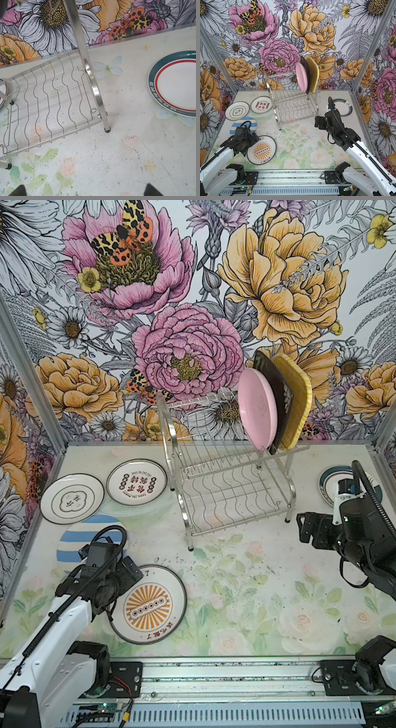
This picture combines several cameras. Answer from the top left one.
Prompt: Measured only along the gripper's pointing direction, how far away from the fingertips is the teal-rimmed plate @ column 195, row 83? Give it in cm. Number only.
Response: 28.2

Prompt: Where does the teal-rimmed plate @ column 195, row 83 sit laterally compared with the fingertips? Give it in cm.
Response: right by 29.2

